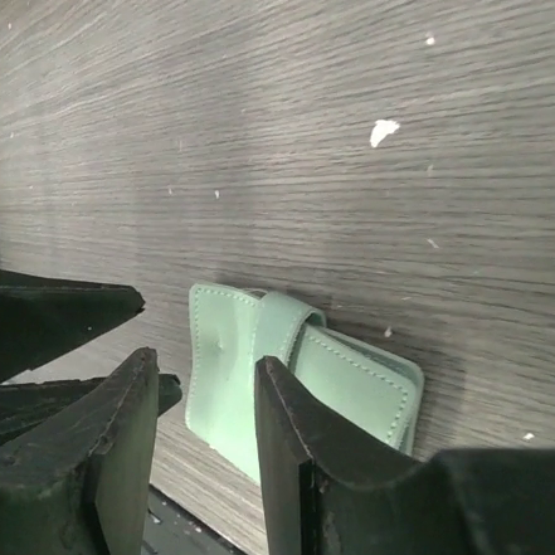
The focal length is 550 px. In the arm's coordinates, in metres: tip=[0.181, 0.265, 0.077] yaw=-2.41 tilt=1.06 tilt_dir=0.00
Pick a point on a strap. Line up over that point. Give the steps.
Strap: pixel (285, 313)
Spot straight below the gripper: (357, 323)
Error right in the picture ≈ -0.022 m
Error up in the picture ≈ 0.001 m
Picture right, in the arm's axes = (cos(yaw), sin(yaw)) = (cos(-2.41), sin(-2.41)) = (-0.744, -0.668)
Picture up, in the arm's axes = (-sin(yaw), cos(yaw)) = (0.668, -0.744)
Move = error right · picture right + error up · picture up = -0.022 · (-0.744, -0.668) + 0.001 · (0.668, -0.744) = (0.017, 0.014) m
Goal = tip + move = (0.181, 0.265) + (0.017, 0.014) = (0.198, 0.279) m
Distance to move = √(0.017² + 0.014²) = 0.022 m
Lined up before moving (within 0.02 m)? 0.022 ≥ 0.02, so no
